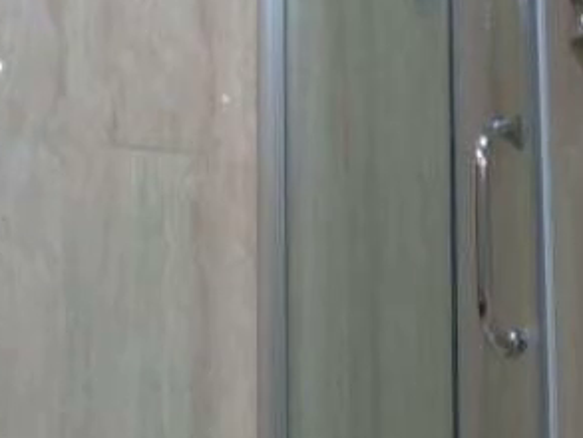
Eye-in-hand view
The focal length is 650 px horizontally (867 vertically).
lens-to-surface at [30, 333] distance - 81.2cm
the surface at [104, 257] observed depth - 85.4cm
larger camera distance the surface at [516, 6] or the surface at [227, 257] - the surface at [227, 257]
distance from camera to the surface at [160, 168] - 89.2cm
camera-to-surface at [66, 429] distance - 82.1cm
camera-to-surface at [8, 381] distance - 79.8cm
